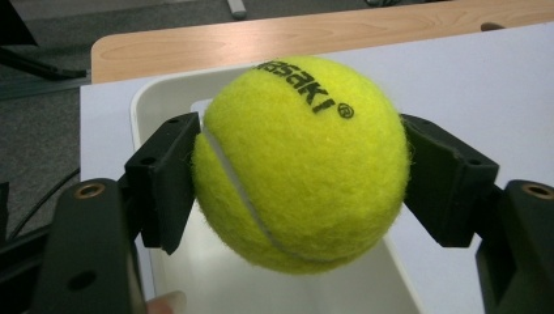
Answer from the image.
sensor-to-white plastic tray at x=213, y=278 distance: 19.6 cm
